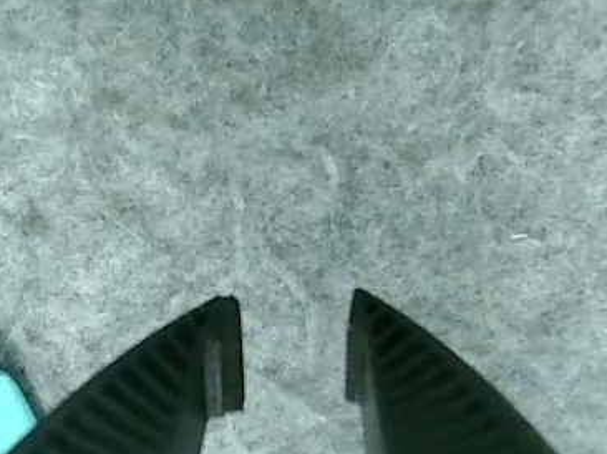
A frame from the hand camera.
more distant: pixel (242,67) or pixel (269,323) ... pixel (269,323)
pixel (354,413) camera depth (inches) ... 8
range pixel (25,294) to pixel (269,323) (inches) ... 2
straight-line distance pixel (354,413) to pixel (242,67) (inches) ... 4
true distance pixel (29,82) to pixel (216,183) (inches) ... 2
